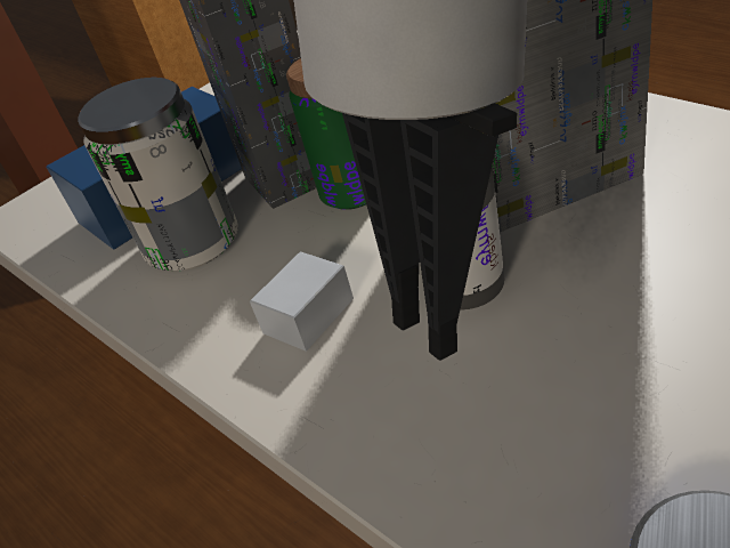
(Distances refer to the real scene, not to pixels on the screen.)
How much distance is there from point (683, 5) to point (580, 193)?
2146mm

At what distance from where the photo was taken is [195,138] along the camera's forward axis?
24.33 inches

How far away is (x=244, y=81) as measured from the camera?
0.636 metres

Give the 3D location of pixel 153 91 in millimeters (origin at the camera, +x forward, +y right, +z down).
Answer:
(611, -168, -145)

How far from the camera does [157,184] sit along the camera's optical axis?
0.607 meters

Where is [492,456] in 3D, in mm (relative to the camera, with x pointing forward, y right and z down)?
(466, 79, 113)

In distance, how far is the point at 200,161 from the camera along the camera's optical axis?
62.5cm

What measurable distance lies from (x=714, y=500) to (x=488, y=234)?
8.98 inches

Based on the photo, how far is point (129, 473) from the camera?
1.449 meters

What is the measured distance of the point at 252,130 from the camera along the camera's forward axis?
26.10 inches

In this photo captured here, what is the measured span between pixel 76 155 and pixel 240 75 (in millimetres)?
196

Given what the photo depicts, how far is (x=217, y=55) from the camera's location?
0.619 meters

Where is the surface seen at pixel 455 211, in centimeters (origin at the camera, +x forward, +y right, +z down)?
(27.8, 3.4, -2.3)

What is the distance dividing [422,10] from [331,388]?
0.353 metres

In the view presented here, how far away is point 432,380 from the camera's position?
20.51 inches

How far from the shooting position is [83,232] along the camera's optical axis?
750 mm
